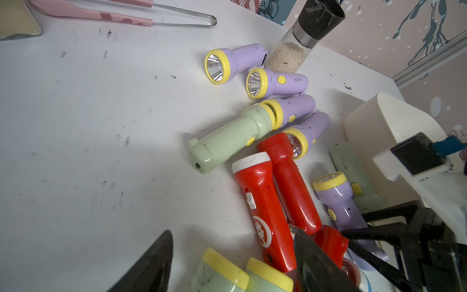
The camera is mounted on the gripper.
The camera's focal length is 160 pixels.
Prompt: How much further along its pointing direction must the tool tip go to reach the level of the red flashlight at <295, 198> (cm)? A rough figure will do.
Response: 9

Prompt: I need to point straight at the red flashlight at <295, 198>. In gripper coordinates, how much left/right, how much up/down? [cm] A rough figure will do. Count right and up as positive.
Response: [8, -6]

